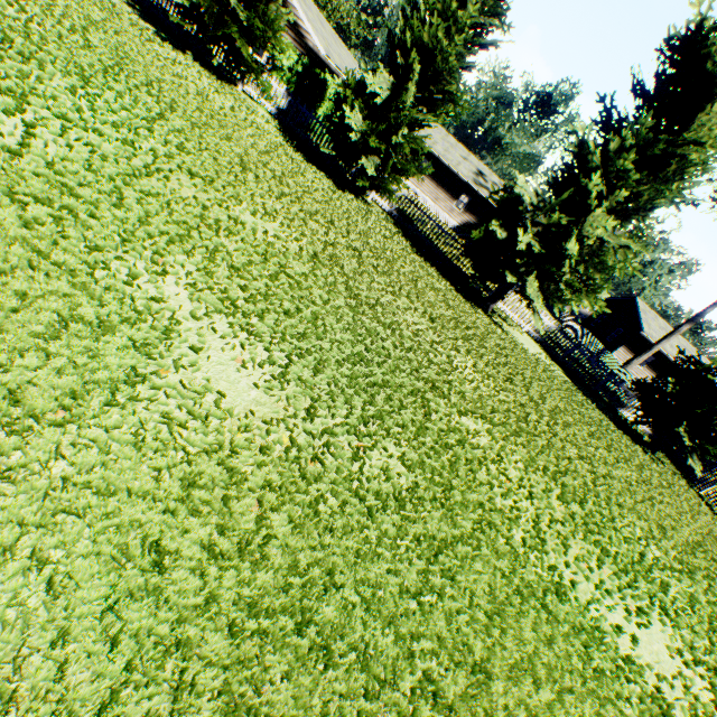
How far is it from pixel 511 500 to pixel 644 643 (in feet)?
7.53

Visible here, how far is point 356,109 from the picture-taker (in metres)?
12.0

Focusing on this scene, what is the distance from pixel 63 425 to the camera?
2.22 m

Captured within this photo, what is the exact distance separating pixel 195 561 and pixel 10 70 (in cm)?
696

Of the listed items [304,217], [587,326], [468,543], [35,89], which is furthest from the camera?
[587,326]

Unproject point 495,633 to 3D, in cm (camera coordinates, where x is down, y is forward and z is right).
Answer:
(242, 316, 121)

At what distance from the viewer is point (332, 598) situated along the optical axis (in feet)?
8.09

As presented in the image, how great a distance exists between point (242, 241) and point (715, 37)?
13709 millimetres

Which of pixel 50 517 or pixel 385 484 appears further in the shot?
pixel 385 484

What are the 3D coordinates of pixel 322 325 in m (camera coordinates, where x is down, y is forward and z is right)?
(-0.49, 5.27, -0.54)

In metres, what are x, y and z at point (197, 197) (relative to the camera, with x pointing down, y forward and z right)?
(-2.49, 5.54, -2.49)

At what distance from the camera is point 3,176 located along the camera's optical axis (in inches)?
133

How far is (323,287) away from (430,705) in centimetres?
533

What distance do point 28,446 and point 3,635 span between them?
37.7 inches

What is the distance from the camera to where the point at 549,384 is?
40.4 feet

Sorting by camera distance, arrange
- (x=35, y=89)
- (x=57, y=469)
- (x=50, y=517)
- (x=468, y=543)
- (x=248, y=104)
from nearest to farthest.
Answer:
(x=50, y=517) < (x=57, y=469) < (x=468, y=543) < (x=35, y=89) < (x=248, y=104)

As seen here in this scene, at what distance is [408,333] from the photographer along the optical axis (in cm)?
712

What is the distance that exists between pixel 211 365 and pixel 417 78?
1244 cm

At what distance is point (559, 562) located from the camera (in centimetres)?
466

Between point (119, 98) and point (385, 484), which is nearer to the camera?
point (385, 484)

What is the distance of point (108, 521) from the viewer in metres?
1.99

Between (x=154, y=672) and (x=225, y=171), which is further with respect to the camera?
(x=225, y=171)

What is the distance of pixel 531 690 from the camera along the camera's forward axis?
2.97 meters
